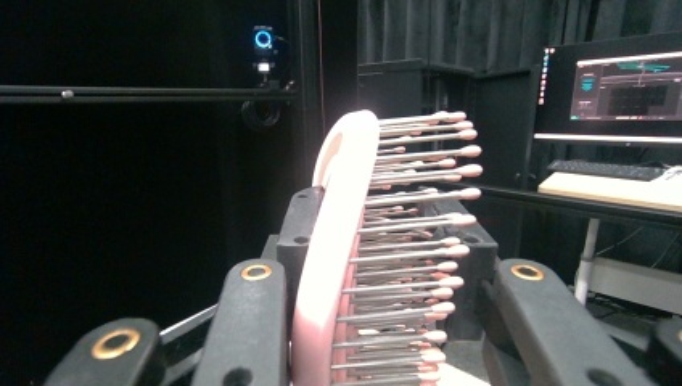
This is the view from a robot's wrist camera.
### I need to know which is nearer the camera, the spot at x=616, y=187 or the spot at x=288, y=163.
Looks like the spot at x=616, y=187.

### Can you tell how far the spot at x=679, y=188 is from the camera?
The depth is 0.88 m.

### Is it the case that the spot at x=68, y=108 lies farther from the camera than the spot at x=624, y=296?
no

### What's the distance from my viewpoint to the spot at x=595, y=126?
About 1.25 m from the camera.

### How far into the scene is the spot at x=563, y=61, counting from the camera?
Looks like 1.28 m.

